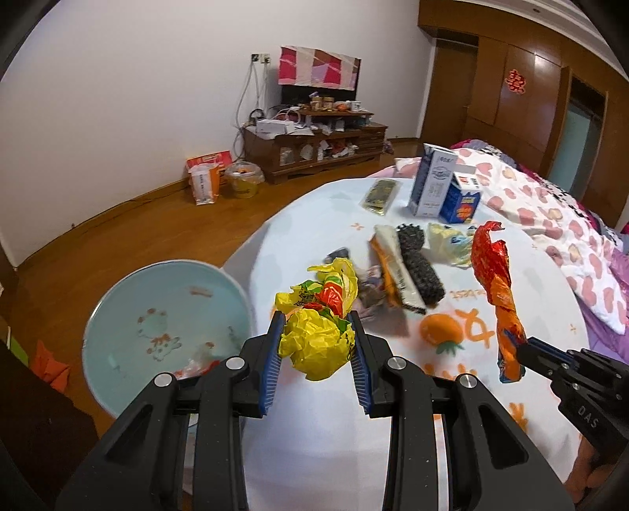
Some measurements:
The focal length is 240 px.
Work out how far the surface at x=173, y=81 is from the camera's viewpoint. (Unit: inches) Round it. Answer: 46 inches
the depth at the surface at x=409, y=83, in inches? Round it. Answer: 109 inches
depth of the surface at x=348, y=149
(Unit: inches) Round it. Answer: 86 inches
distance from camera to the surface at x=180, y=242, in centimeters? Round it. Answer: 125 centimeters
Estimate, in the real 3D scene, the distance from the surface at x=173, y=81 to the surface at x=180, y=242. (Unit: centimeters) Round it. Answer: 121 centimeters
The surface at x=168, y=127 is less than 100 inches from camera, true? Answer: Yes
